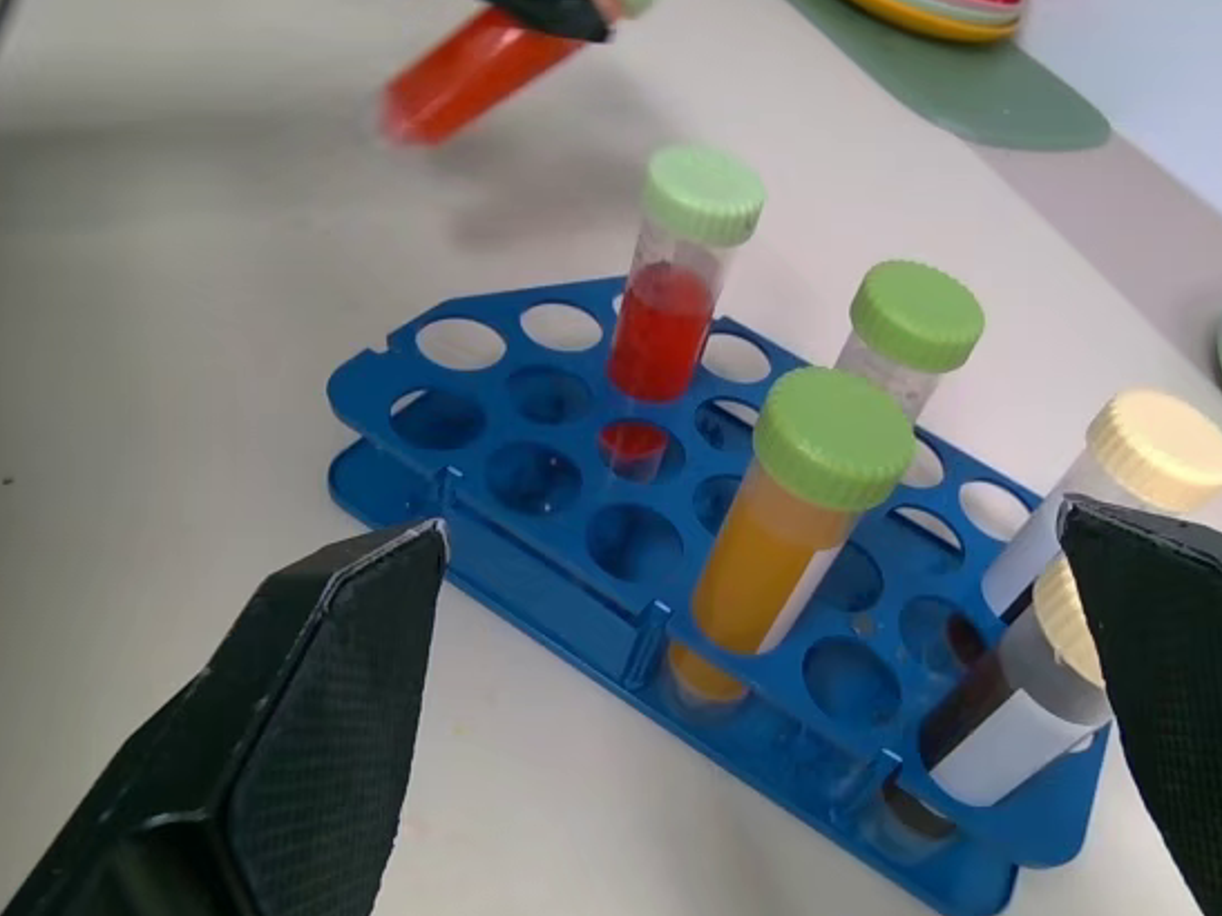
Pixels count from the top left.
### Ignore everything else; how wide is the green cap @ <834, 441>? Use a full sentence.
From the image, the width of the green cap @ <834, 441> is estimated at 3.3cm.

### Estimate the distance between the camera and the green cap @ <834, 441>. Use a full sentence.
Along the camera's viewing axis, the green cap @ <834, 441> is 18.8cm out.

### How far is the ribbed cream cap @ <1151, 441> away from the green cap @ <834, 441>? Use a full sentence.
Between the ribbed cream cap @ <1151, 441> and the green cap @ <834, 441>, the distance is 8.7cm.

